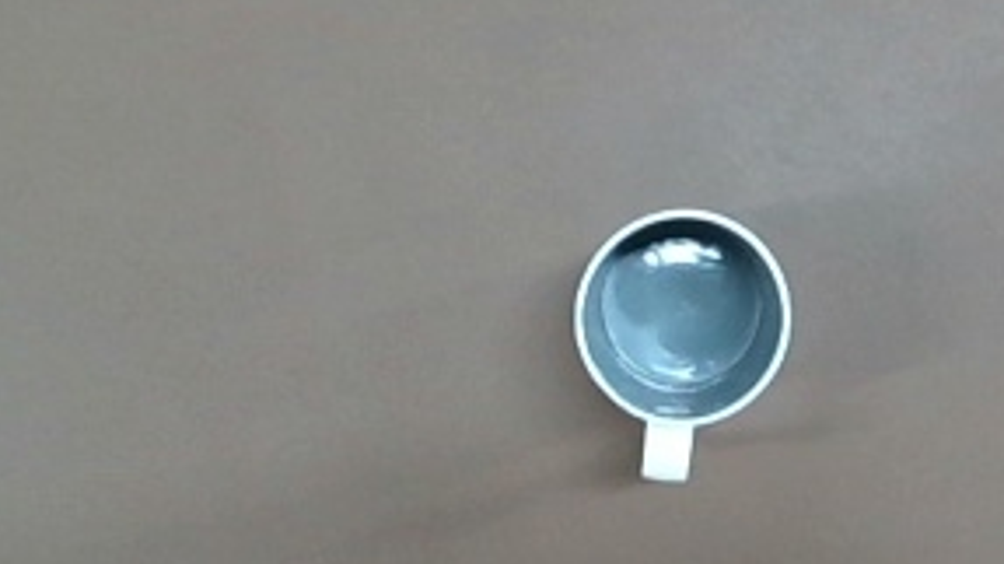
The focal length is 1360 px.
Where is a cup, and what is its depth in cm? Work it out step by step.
Location: (680, 303)
Opposite edges: (634, 222), (732, 412)
Size in pixels = √((732 - 634)² + (412 - 222)²) = 214 px
Actual size ≈ 8.6 cm
Depth = focal length · actual size / size in pixels = 1360 · 8.6 / 214 = 54.7 cm
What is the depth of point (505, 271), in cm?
61.5
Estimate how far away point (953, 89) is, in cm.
61.7
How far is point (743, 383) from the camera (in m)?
0.537
